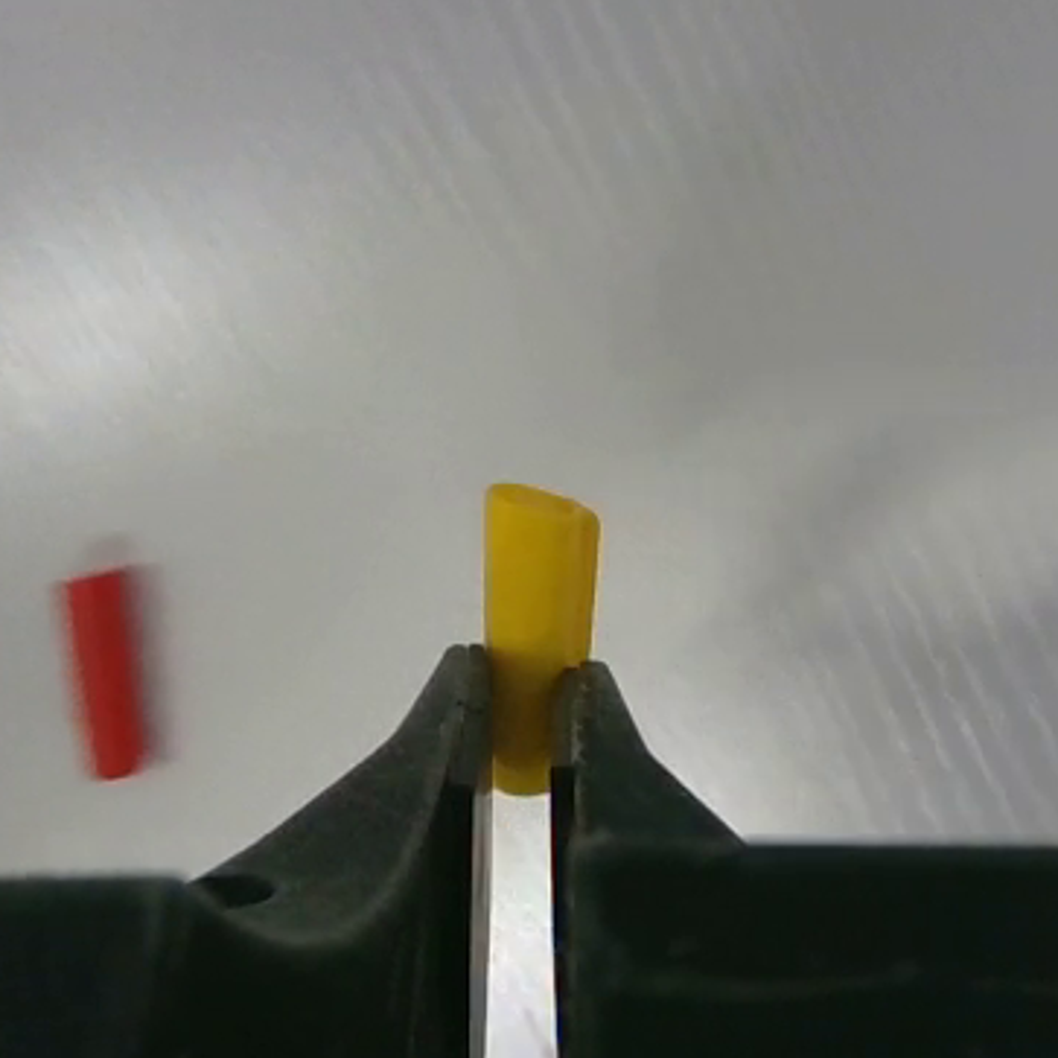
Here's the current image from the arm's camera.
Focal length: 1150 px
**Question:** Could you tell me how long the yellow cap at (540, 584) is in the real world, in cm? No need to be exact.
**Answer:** Approx. 4 cm

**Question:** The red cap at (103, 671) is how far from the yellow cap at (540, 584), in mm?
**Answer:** Approx. 120 mm

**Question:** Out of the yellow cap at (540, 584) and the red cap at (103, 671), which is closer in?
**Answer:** The yellow cap

